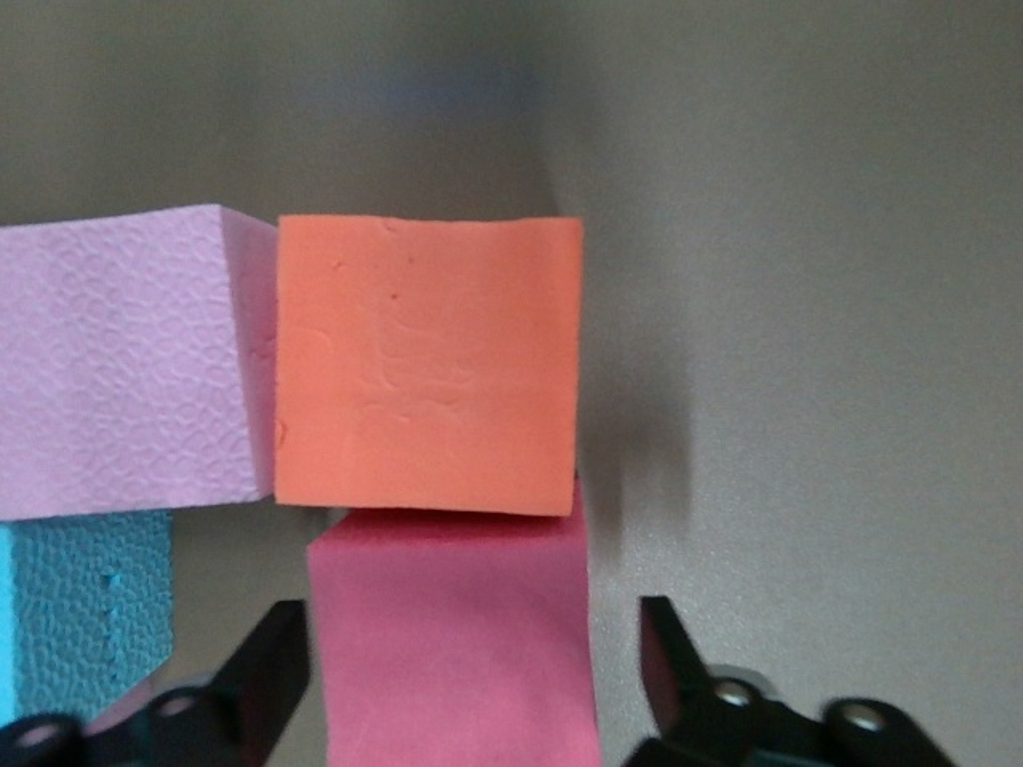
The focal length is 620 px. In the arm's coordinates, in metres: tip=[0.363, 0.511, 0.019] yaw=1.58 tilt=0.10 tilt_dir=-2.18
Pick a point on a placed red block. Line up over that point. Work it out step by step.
Placed red block: at (448, 639)
Where the gripper would land: (474, 611)
Error right in the picture ≈ 0.000 m
Error up in the picture ≈ 0.012 m (measured in the arm's xy plane; from this camera angle, the point appears below the landing spot)
Picture right, in the arm's axes = (cos(yaw), sin(yaw)) = (cos(1.58), sin(1.58)) = (-0.009, 1.000)
Picture up, in the arm's axes = (-sin(yaw), cos(yaw)) = (-1.000, -0.009)
Move = error right × picture right + error up × picture up = 0.000 × (-0.009, 1.000) + 0.012 × (-1.000, -0.009) = (-0.012, 0.000) m
Target = tip + move = (0.363, 0.511) + (-0.012, 0.000) = (0.351, 0.511) m
Length of the move = √((-0.012)² + 0.000²) = 0.012 m
Lined up already (within 0.02 m)? 0.012 < 0.02, so yes
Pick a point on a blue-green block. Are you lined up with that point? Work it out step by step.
Blue-green block: at (80, 600)
Where the gripper would land: (474, 611)
Error right in the picture ≈ -0.098 m
Error up in the picture ≈ 0.007 m
Picture right, in the arm's axes = (cos(yaw), sin(yaw)) = (cos(1.58), sin(1.58)) = (-0.009, 1.000)
Picture up, in the arm's axes = (-sin(yaw), cos(yaw)) = (-1.000, -0.009)
Move = error right × picture right + error up × picture up = -0.098 × (-0.009, 1.000) + 0.007 × (-1.000, -0.009) = (-0.006, -0.098) m
Target = tip + move = (0.363, 0.511) + (-0.006, -0.098) = (0.357, 0.413) m
Length of the move = √((-0.006)² + (-0.098)²) = 0.098 m
Lined up (within 0.02 m)? 0.098 ≥ 0.02, so no
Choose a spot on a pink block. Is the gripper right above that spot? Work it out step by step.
Pink block: at (120, 368)
Where the gripper would land: (474, 611)
Error right in the picture ≈ -0.064 m
Error up in the picture ≈ 0.066 m
Picture right, in the arm's axes = (cos(yaw), sin(yaw)) = (cos(1.58), sin(1.58)) = (-0.009, 1.000)
Picture up, in the arm's axes = (-sin(yaw), cos(yaw)) = (-1.000, -0.009)
Move = error right × picture right + error up × picture up = -0.064 × (-0.009, 1.000) + 0.066 × (-1.000, -0.009) = (-0.065, -0.065) m
Target = tip + move = (0.363, 0.511) + (-0.065, -0.065) = (0.298, 0.446) m
Length of the move = √((-0.065)² + (-0.065)²) = 0.092 m
Lined up (within 0.02 m)? 0.092 ≥ 0.02, so no
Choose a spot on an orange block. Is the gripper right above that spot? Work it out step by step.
Orange block: at (424, 360)
Where the gripper would land: (474, 611)
Error right in the picture ≈ -0.004 m
Error up in the picture ≈ 0.067 m
Picture right, in the arm's axes = (cos(yaw), sin(yaw)) = (cos(1.58), sin(1.58)) = (-0.009, 1.000)
Picture up, in the arm's axes = (-sin(yaw), cos(yaw)) = (-1.000, -0.009)
Move = error right × picture right + error up × picture up = -0.004 × (-0.009, 1.000) + 0.067 × (-1.000, -0.009) = (-0.067, -0.005) m
Target = tip + move = (0.363, 0.511) + (-0.067, -0.005) = (0.296, 0.506) m
Length of the move = √((-0.067)² + (-0.005)²) = 0.067 m
Lined up (within 0.02 m)? 0.067 ≥ 0.02, so no
